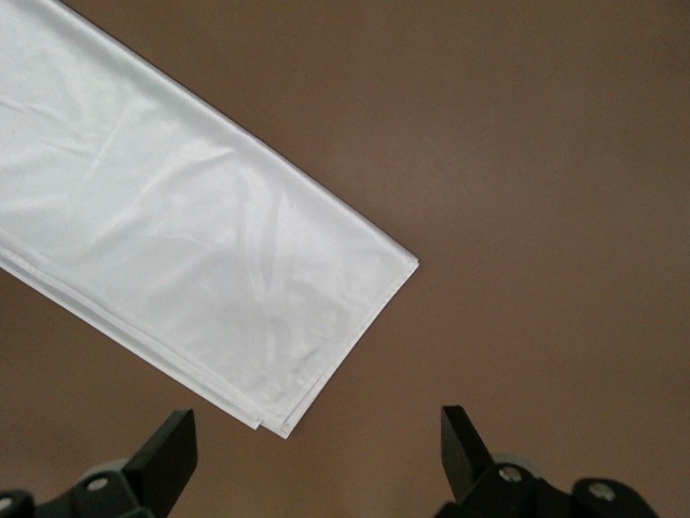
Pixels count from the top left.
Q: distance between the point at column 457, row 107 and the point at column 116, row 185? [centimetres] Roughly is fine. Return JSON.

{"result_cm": 49}

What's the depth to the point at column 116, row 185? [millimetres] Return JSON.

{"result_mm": 583}

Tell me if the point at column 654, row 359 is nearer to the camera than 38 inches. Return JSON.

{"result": true}

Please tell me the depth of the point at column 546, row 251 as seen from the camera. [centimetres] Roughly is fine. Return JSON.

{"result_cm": 60}

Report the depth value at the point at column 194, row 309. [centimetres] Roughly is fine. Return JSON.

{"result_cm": 61}

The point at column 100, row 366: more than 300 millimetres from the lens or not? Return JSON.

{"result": true}

